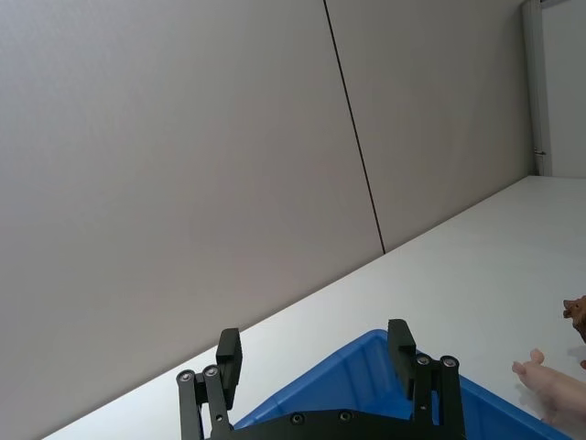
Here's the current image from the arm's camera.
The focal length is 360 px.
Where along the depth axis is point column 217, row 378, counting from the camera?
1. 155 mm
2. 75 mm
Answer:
1. 155 mm
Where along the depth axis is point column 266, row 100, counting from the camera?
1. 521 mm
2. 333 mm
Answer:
1. 521 mm
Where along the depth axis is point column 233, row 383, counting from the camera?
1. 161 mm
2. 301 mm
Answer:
1. 161 mm
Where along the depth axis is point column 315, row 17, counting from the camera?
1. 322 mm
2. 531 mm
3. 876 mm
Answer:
2. 531 mm
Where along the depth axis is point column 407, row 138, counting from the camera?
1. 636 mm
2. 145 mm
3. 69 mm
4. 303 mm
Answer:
1. 636 mm
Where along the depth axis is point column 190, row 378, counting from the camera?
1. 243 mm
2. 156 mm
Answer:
2. 156 mm
